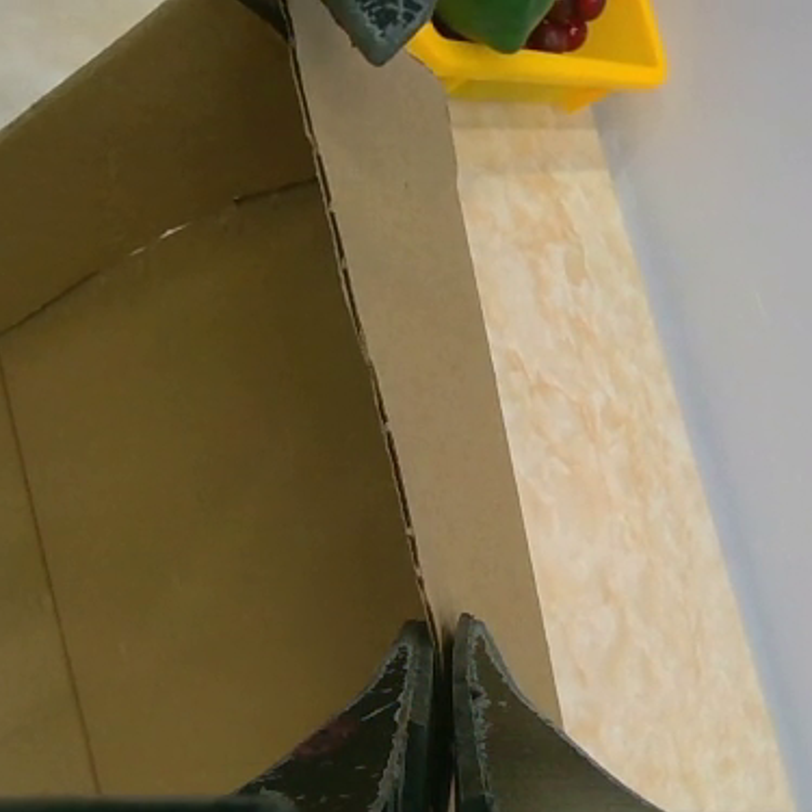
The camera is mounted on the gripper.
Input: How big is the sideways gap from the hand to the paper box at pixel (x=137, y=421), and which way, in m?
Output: Close to 0.089 m left.
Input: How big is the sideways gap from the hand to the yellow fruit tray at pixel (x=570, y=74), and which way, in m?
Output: Close to 0.060 m right.
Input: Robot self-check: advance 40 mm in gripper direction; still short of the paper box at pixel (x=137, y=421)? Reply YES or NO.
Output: YES.
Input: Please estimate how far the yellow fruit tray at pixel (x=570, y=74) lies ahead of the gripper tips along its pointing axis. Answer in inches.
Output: 15.6 in along the approach axis.
